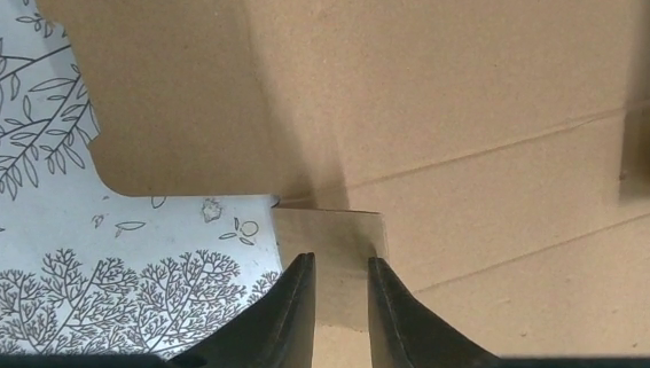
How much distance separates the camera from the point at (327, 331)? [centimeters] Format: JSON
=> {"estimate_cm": 18.1}
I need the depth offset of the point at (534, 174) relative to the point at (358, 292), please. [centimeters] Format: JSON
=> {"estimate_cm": 2.9}
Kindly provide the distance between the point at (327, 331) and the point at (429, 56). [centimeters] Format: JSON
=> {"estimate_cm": 10.4}
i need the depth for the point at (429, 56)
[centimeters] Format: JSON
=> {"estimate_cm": 15.8}
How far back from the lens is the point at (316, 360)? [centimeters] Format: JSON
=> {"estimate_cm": 18.4}
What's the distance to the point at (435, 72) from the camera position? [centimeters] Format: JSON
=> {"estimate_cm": 16.1}
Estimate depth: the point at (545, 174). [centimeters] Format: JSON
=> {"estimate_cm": 18.8}
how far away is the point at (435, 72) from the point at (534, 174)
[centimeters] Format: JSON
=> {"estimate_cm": 6.1}
